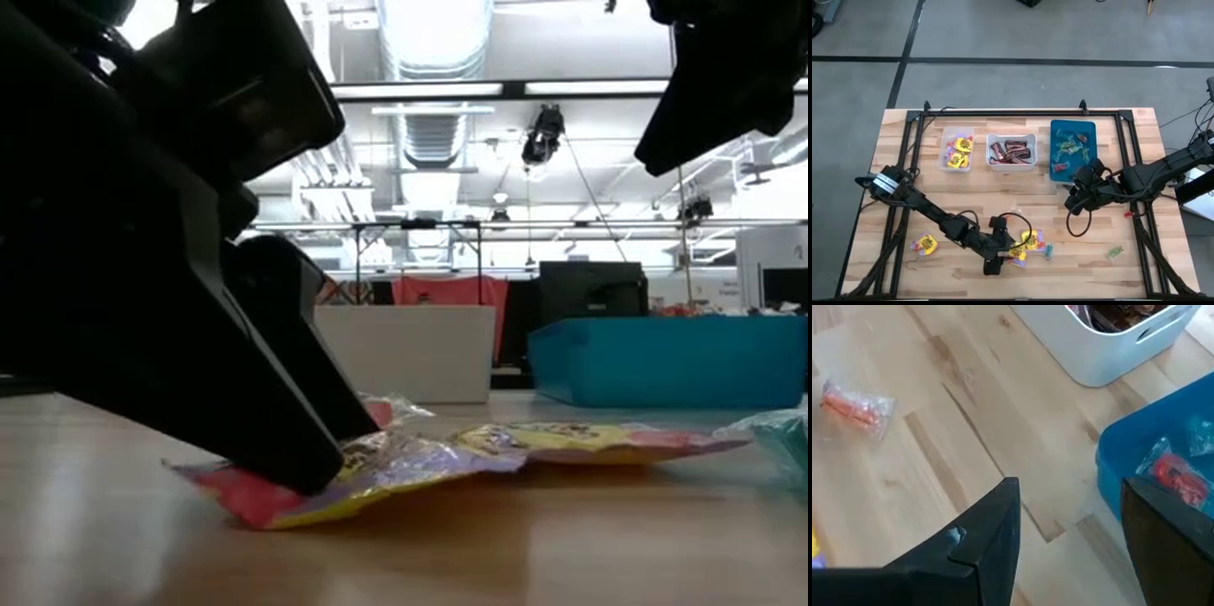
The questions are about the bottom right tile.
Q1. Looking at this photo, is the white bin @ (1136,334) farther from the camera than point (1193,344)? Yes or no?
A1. No.

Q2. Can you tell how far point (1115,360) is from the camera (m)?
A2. 0.271 m.

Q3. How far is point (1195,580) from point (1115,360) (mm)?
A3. 232 mm.

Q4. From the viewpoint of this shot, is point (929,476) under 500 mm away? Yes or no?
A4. Yes.

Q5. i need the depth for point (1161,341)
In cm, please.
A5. 29.8 cm.

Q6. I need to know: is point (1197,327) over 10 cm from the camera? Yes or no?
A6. Yes.

